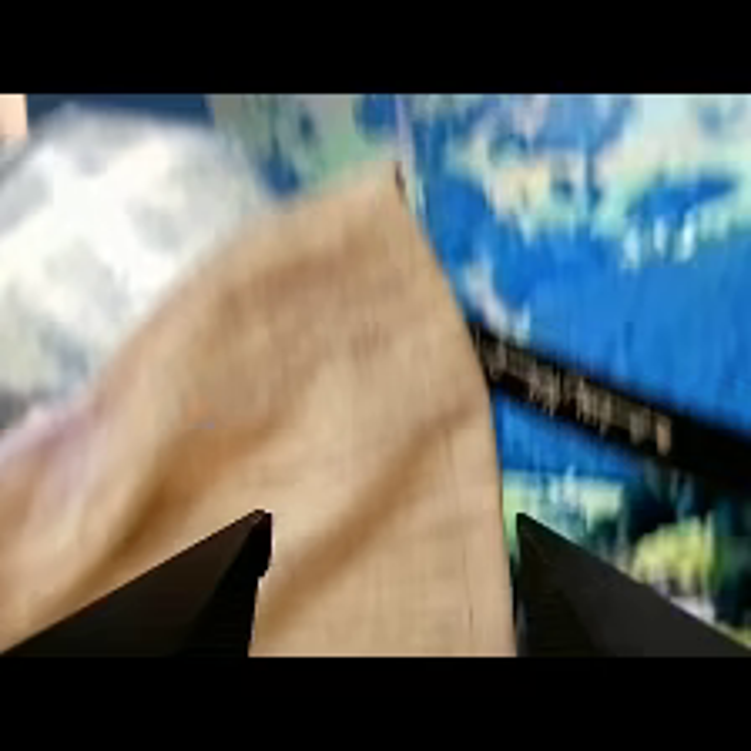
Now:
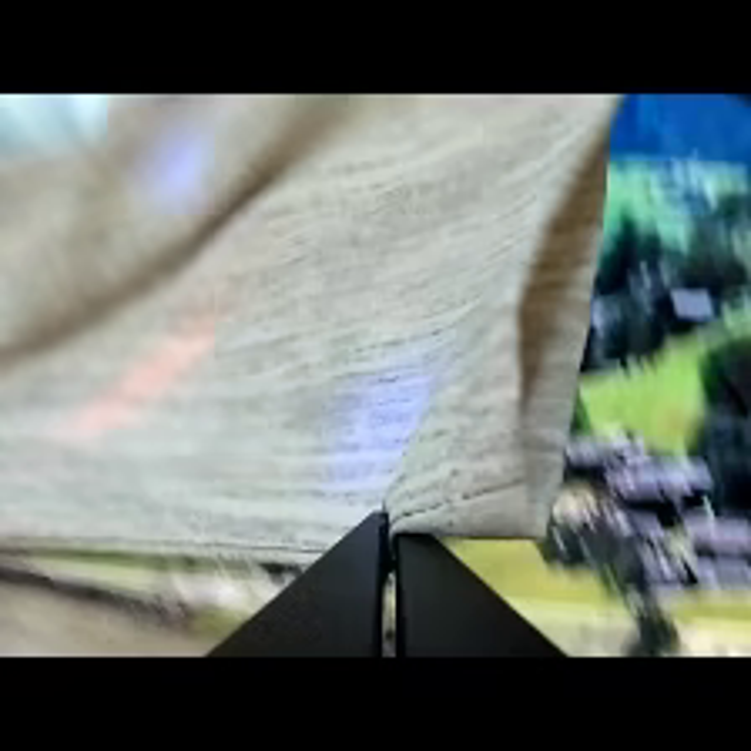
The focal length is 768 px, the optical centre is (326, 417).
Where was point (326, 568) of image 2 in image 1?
on the gripper
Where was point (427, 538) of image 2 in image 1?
on the gripper
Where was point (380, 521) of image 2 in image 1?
on the gripper
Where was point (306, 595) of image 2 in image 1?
on the gripper
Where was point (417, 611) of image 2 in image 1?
on the gripper
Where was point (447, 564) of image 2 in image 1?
on the gripper
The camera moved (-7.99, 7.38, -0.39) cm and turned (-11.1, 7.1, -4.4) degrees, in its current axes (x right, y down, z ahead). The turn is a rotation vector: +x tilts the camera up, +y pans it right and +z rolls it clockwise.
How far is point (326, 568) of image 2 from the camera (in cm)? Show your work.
Match in image 1: it moves with the camera, so can't triangulate
Depth ≈ 13.2 cm
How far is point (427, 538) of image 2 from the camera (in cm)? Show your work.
Match in image 1: it moves with the camera, so can't triangulate
Depth ≈ 14.8 cm
